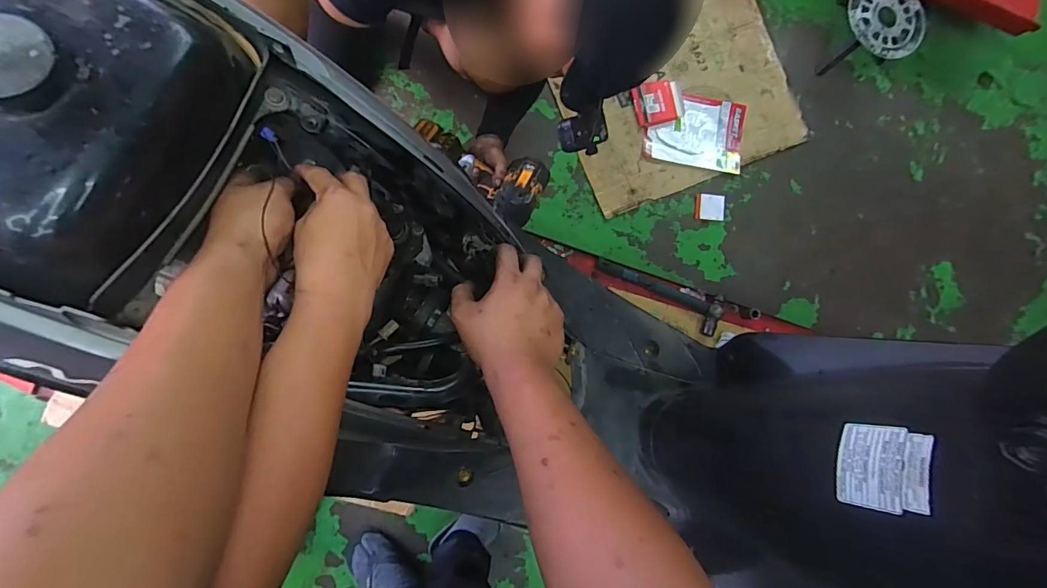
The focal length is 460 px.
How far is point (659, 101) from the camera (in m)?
1.18
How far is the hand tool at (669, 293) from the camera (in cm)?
101.4
